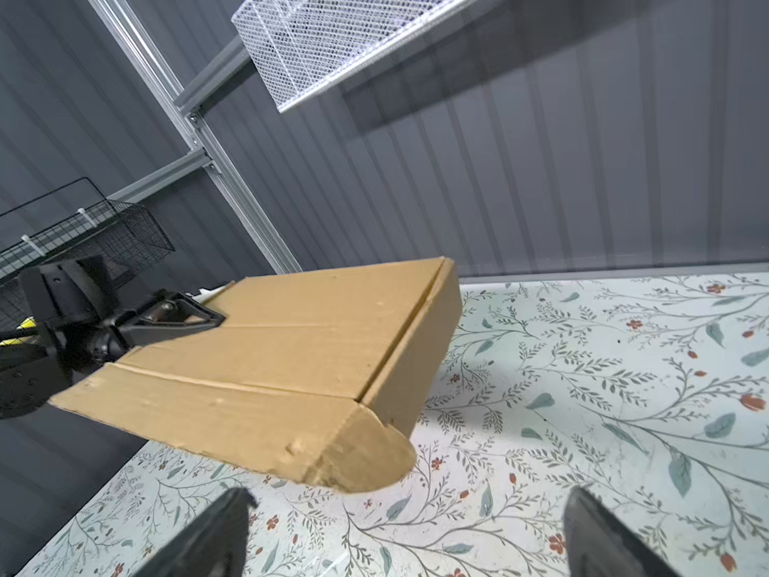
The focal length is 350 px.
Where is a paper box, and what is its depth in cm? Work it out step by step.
Position in the image: (292, 354)
Endpoints: (66, 410), (438, 371)
Apparent size = √((438 - 66)² + (410 - 371)²) = 374 px
Physical size ≈ 28.0 cm
Distance from the camera = focal length × physical size / apparent size = 350 × 28.0 / 374 = 26.2 cm
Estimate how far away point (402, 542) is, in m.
0.34
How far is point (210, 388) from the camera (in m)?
0.24
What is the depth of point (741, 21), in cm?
31.4
